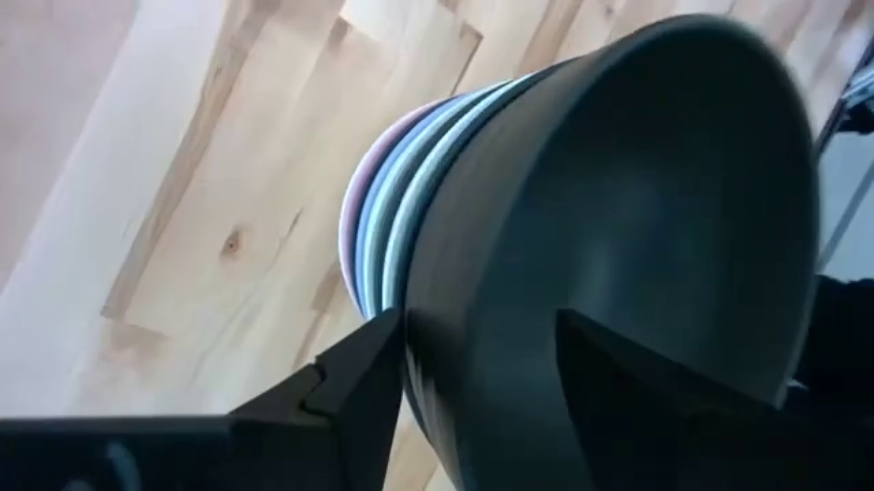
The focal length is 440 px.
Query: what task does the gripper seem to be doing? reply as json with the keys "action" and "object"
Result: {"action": "stacking or unstacking", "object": "dark cup or bowl"}
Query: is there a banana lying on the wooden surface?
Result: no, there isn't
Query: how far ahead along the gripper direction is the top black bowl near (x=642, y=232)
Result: about 7.0 centimeters
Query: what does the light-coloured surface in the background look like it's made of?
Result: wood
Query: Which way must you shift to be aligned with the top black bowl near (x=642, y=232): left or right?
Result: right
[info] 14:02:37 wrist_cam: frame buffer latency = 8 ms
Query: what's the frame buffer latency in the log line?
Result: 8 ms
